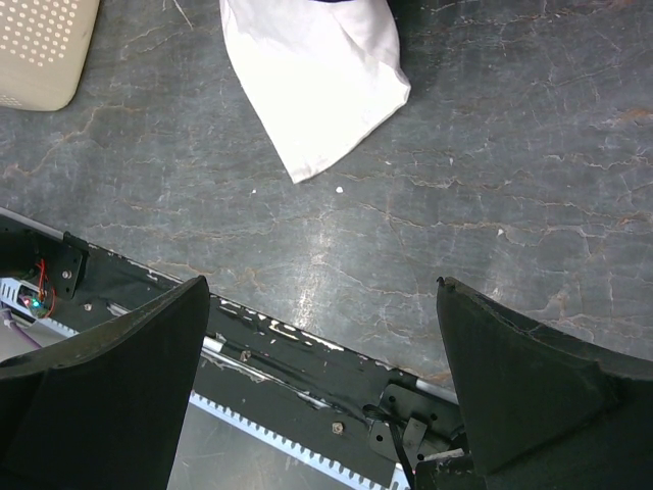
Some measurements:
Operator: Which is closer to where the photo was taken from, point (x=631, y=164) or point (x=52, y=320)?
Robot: point (x=631, y=164)
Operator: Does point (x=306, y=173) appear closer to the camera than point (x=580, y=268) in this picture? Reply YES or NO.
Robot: NO
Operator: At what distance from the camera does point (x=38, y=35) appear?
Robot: 46.3 cm
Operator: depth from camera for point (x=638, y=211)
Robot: 32.3 cm
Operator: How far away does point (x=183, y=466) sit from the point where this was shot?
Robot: 45.4 cm
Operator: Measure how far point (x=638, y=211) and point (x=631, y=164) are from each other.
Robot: 3.9 cm
